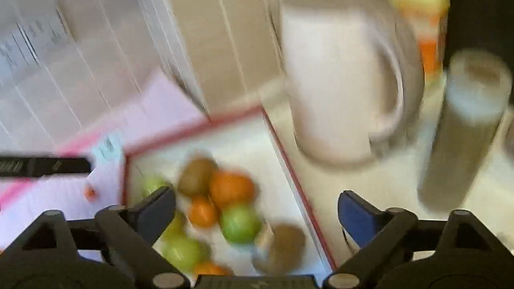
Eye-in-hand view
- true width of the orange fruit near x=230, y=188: 0.054 m
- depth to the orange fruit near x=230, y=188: 0.344 m
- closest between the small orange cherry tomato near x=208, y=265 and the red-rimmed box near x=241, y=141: the small orange cherry tomato
